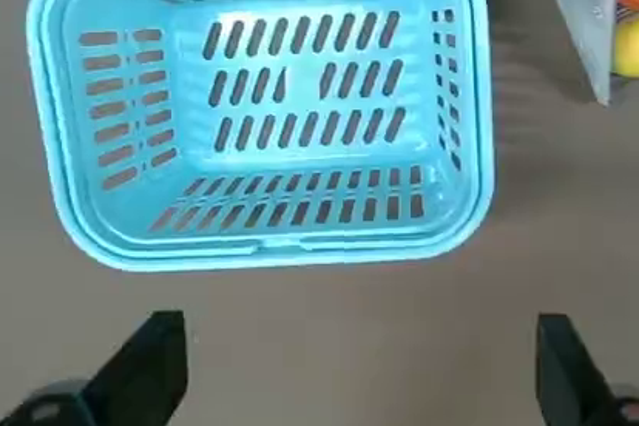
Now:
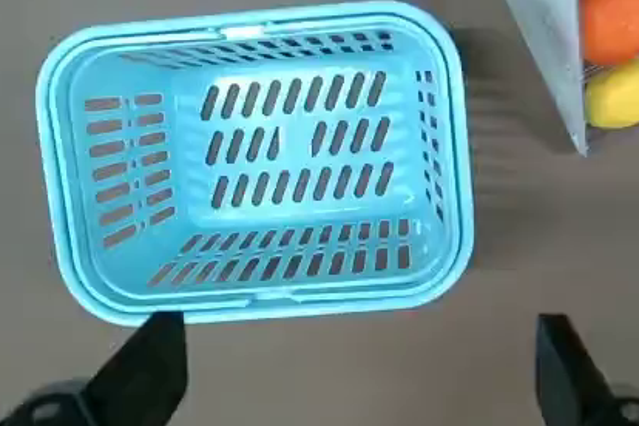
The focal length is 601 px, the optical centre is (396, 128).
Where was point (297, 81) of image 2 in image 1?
[305, 19]
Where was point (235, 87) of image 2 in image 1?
[239, 24]
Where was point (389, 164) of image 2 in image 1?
[401, 109]
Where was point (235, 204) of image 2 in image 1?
[239, 147]
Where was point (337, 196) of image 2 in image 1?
[345, 142]
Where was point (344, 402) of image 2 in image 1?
[349, 348]
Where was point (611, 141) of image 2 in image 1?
[635, 91]
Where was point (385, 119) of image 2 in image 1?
[397, 62]
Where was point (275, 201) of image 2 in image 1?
[281, 145]
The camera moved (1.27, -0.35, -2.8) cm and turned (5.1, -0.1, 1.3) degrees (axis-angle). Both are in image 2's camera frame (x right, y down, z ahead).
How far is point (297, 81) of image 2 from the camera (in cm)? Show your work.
In image 1: (305, 19)
Lens distortion: small
Corrected for the turn = (305, 19) rotated by (-5.1, 0.1, -1.3) degrees = (305, 76)
Parallax in x = 305 − 297 = 8 px, too small to triangulate
Estimated depth ≈ 62.2 cm
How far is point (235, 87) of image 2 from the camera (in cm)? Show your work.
In image 1: (239, 24)
Lens distortion: small
Corrected for the turn = (239, 24) rotated by (-5.1, 0.1, -1.3) degrees = (240, 82)
Parallax in x = 240 − 235 = 5 px, too small to triangulate
Estimated depth ≈ 62.4 cm
